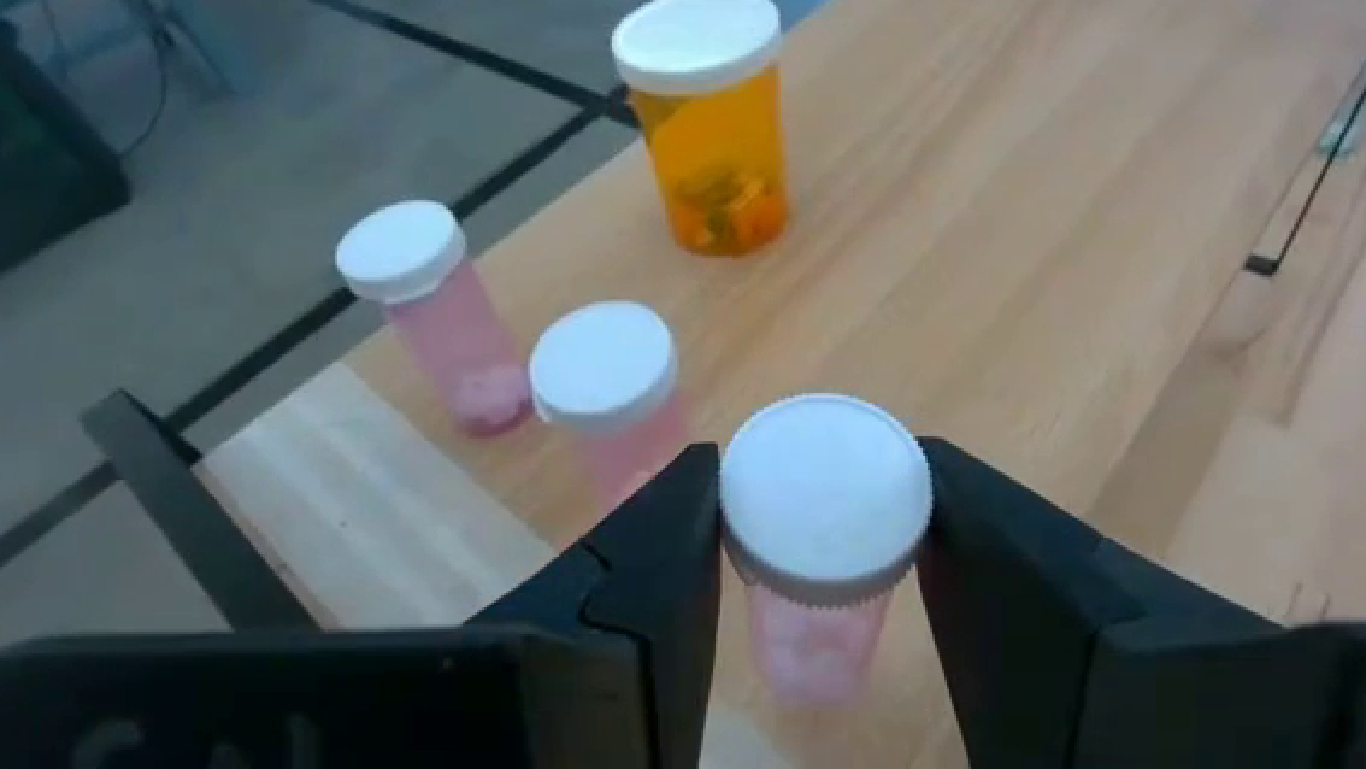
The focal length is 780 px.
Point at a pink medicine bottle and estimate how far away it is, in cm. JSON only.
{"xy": [825, 471], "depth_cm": 9.6}
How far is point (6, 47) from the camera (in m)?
1.93
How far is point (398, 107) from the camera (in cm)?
232.9
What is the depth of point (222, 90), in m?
2.51
